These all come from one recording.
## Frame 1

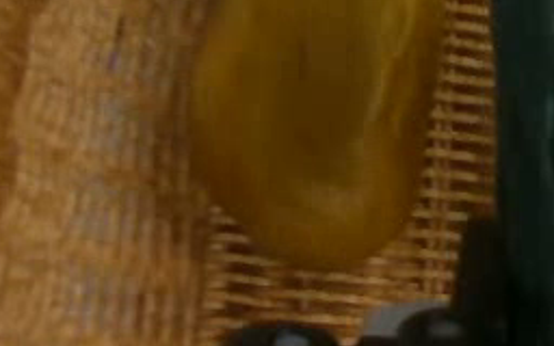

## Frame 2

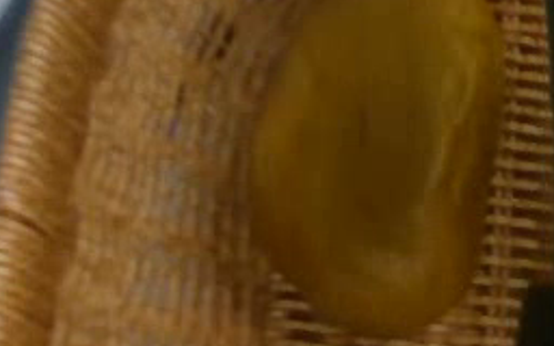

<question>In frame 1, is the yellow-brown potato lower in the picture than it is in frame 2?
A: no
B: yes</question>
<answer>A</answer>
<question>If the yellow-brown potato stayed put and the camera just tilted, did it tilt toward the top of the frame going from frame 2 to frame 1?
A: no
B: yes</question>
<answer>A</answer>
